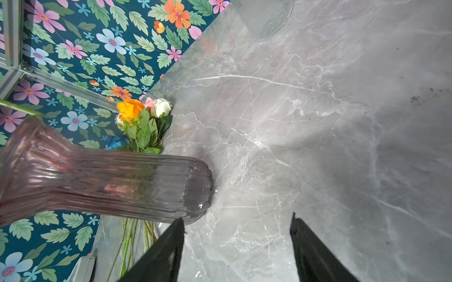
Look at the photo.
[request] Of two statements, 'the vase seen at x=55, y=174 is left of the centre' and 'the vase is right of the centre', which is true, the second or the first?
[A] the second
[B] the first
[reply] B
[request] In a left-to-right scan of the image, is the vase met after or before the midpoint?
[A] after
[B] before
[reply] B
